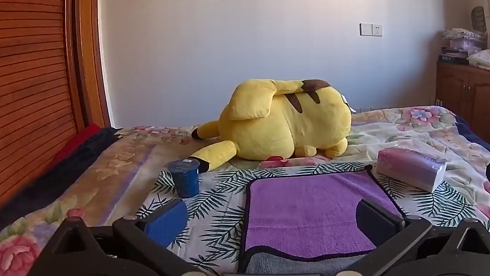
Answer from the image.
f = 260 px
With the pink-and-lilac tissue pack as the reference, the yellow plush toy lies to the left in the picture.
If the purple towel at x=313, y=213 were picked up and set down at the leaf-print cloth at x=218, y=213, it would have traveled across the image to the left.
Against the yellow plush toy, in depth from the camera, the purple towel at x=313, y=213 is closer.
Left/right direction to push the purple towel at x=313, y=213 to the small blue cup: left.
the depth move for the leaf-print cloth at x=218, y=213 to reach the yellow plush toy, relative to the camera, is farther
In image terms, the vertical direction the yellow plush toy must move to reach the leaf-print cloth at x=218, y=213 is down.
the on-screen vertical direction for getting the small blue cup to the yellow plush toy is up
